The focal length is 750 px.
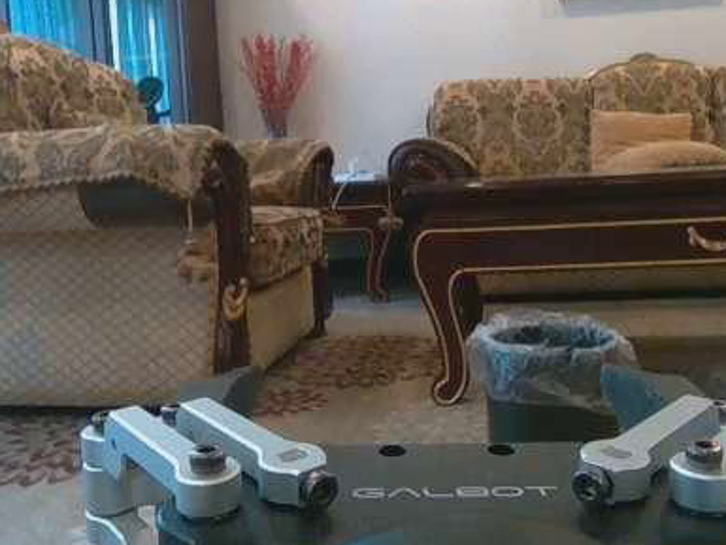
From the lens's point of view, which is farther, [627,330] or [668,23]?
[668,23]

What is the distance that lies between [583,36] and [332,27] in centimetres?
129.8

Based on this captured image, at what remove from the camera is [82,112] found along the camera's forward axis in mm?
2182

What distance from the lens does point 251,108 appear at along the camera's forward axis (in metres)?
4.008

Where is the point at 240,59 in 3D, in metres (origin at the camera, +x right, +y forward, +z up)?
(-0.663, 3.983, 1.161)

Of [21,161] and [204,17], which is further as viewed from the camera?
[204,17]

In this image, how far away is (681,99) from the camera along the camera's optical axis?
3283 mm

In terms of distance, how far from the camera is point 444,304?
175.1 cm

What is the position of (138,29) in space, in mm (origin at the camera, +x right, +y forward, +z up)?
(-1132, 3704, 1232)

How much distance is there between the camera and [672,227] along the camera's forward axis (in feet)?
5.288

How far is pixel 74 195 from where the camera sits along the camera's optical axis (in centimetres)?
154.7

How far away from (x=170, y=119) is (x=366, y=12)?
1.154m

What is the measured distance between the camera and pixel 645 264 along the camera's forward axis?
1641mm

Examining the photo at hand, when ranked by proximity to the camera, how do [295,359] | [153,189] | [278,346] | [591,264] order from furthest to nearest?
[295,359] → [278,346] → [591,264] → [153,189]

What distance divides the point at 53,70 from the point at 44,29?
1.883 metres

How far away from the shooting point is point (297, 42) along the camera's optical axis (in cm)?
384.6

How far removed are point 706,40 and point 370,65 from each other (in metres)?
1.683

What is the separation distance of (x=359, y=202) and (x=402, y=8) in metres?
1.294

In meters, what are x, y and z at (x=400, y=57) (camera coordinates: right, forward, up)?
(0.199, 3.802, 1.125)

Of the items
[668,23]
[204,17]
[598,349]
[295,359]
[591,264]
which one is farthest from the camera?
[204,17]

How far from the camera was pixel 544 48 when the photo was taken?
3.655 m

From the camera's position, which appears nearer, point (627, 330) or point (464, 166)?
point (627, 330)

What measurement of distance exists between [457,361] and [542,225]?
37.1 centimetres
